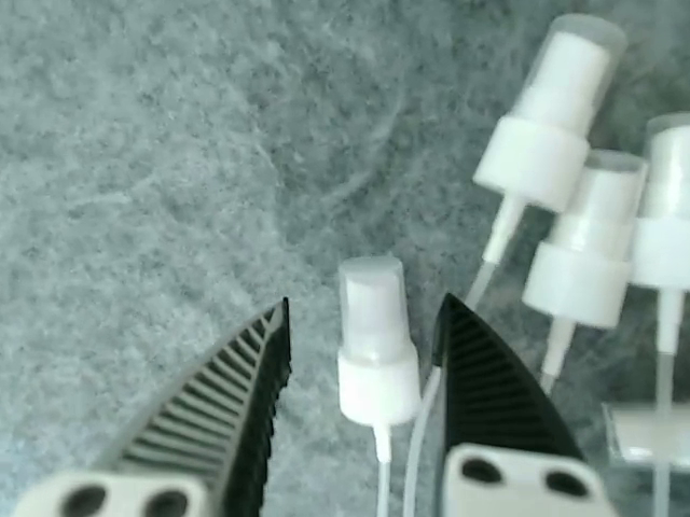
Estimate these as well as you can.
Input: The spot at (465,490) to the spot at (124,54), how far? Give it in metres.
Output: about 0.130 meters
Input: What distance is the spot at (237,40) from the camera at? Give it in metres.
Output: about 0.126 meters
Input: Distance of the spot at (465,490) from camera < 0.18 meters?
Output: yes
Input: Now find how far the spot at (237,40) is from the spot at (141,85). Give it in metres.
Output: about 0.029 meters
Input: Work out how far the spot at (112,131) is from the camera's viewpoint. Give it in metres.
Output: about 0.134 meters
